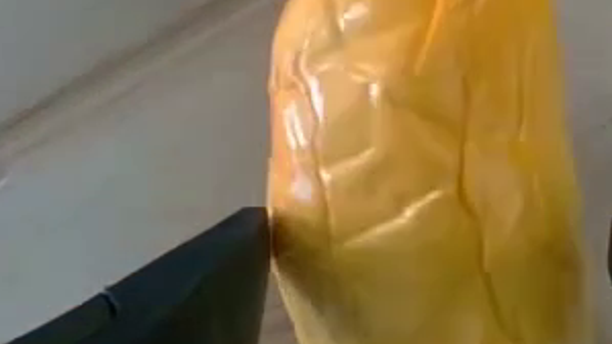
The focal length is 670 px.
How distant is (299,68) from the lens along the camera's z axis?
10.4 cm

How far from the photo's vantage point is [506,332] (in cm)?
9.9

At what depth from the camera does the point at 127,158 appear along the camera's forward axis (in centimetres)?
15.1

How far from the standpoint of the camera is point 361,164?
0.10 metres

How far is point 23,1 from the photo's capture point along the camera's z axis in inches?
5.86

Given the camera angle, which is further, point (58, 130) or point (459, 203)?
point (58, 130)

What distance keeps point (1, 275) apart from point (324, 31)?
100mm

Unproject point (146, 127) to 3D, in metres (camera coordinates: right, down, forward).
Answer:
(-0.034, -0.010, 0.150)

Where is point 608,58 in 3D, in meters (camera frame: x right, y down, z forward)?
(0.066, -0.025, 0.137)

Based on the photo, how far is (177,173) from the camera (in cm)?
15.0

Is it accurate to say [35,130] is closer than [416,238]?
No

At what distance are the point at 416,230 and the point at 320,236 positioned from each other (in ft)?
0.05

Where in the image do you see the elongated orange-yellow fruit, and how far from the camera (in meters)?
[426, 191], 0.096 meters

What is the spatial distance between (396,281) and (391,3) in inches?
1.63

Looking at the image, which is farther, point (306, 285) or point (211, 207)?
point (211, 207)

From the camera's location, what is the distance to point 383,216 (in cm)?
9.8

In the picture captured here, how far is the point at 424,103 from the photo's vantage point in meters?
0.10

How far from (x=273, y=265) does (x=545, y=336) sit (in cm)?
4.5
